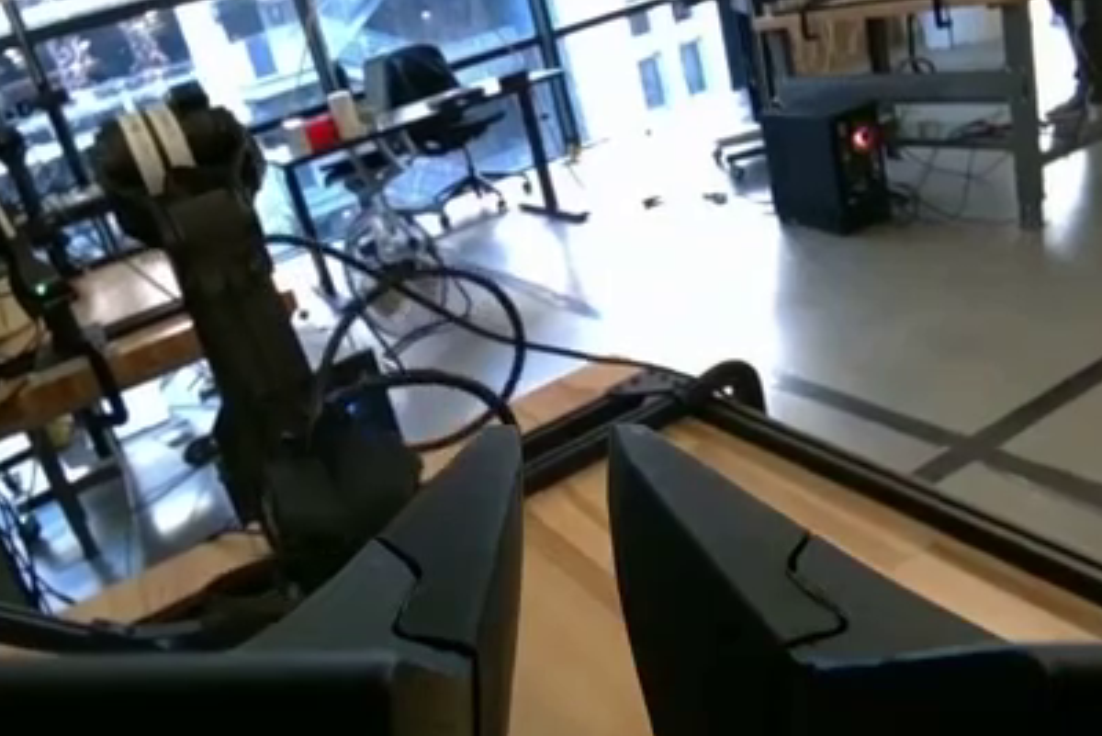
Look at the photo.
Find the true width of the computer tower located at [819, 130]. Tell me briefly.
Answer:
Somewhere near 0.43 metres.
